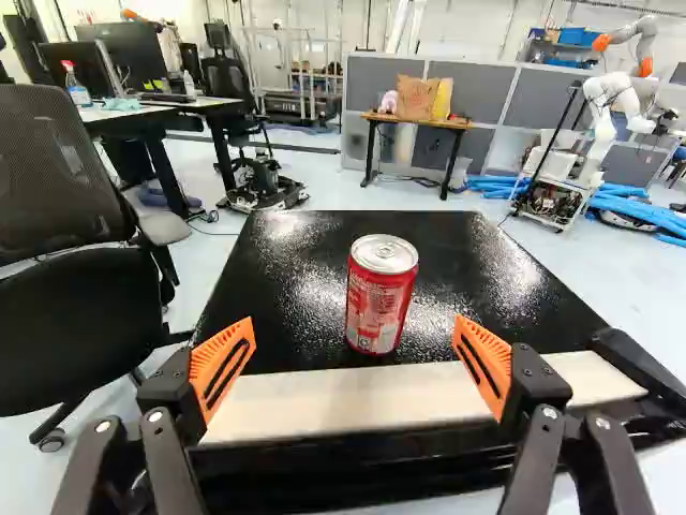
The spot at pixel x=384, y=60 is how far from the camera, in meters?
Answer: approx. 2.525m
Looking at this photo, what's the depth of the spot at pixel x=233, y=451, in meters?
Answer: approx. 0.181m
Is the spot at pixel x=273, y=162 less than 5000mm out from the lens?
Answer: yes
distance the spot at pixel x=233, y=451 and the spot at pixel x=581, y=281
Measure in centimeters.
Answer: approx. 229.8cm
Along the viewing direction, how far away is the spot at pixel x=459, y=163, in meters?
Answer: approx. 2.837m
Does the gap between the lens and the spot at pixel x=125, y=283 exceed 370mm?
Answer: yes
